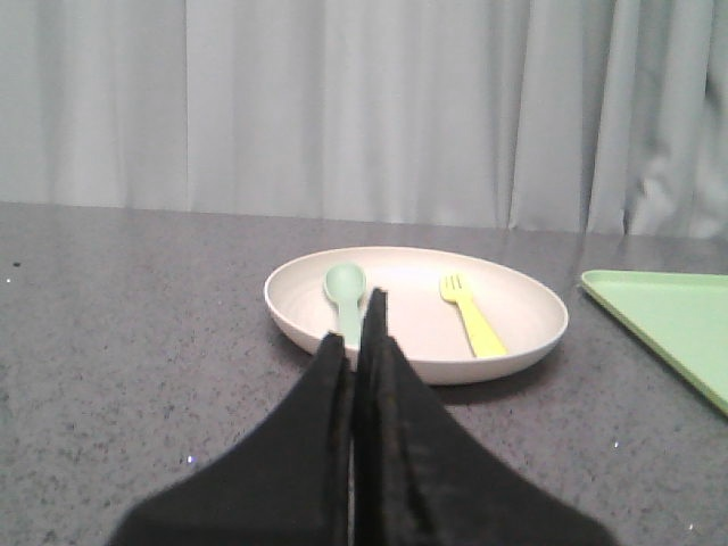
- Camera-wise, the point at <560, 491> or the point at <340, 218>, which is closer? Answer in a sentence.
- The point at <560, 491> is closer to the camera.
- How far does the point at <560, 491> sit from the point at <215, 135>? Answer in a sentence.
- It's about 60.5 centimeters.
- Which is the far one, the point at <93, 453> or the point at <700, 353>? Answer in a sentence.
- The point at <700, 353> lies farther out.
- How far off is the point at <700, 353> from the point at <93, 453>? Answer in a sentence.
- My estimate is 40.2 centimeters.
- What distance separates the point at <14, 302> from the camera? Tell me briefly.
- Roughly 44.1 centimeters from the viewpoint.
